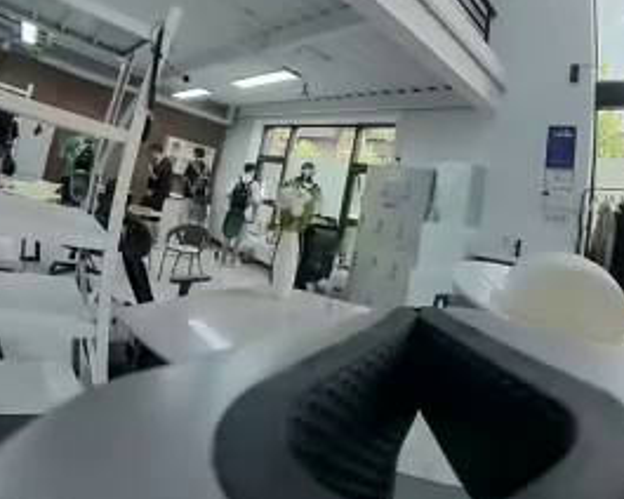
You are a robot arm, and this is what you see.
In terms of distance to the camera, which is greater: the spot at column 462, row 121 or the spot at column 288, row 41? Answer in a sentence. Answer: It's the spot at column 462, row 121.
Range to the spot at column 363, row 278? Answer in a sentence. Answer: The depth is 4.40 metres.
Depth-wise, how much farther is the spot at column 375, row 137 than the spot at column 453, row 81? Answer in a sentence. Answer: Depth difference is 2.21 metres.
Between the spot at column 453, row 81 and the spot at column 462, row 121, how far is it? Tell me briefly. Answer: Best guess: 0.98 metres.
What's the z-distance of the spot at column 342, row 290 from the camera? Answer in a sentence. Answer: That's 4.83 metres.
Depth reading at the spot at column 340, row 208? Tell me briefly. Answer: Close to 5.53 metres.
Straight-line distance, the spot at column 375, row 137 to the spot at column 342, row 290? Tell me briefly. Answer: Straight line: 2.27 metres.
